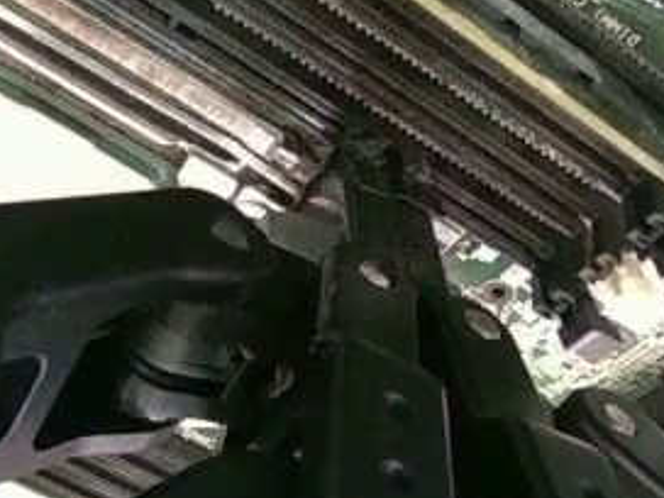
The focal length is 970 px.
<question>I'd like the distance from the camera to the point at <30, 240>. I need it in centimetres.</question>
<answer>9.1 cm</answer>
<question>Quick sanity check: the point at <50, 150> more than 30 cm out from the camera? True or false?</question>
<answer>False</answer>
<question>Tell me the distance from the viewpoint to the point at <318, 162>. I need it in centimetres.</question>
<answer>15.7 cm</answer>
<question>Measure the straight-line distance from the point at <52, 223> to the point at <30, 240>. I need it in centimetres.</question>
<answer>0.5 cm</answer>
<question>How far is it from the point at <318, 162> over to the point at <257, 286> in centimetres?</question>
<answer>5.0 cm</answer>
